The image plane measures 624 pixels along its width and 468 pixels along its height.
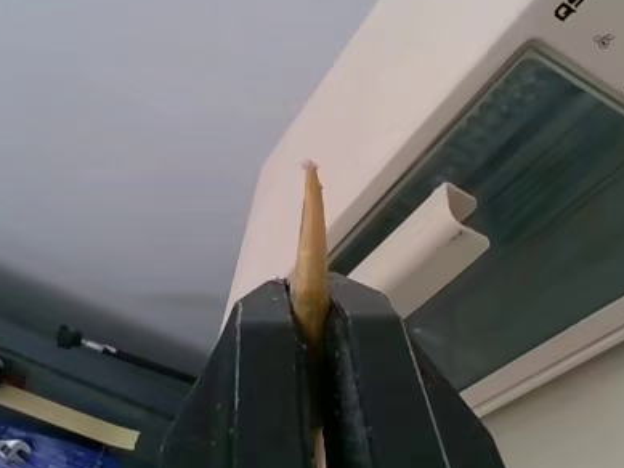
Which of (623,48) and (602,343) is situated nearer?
(623,48)

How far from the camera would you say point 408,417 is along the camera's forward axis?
65mm

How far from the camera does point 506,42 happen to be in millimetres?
232

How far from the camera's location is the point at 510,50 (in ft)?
0.77

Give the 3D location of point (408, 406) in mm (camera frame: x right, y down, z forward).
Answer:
(10, 18, 66)

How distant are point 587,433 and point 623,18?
24.1 centimetres

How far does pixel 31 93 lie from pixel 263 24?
1.146 ft

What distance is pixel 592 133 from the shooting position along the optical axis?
25.9 cm

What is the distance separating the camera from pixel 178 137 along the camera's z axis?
2.826 feet

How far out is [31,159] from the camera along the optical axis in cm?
92.7

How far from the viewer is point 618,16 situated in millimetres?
218

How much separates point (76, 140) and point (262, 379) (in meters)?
0.90

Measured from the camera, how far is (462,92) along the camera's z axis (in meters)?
0.25

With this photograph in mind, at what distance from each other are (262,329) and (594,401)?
351 mm

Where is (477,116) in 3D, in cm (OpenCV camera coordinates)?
(6.5, -4.7, 25.9)

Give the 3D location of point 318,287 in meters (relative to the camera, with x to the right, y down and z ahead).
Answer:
(0.001, 0.007, 0.081)

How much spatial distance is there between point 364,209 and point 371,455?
24.2 cm

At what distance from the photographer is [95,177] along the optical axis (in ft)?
3.06

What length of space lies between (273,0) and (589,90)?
1.737ft
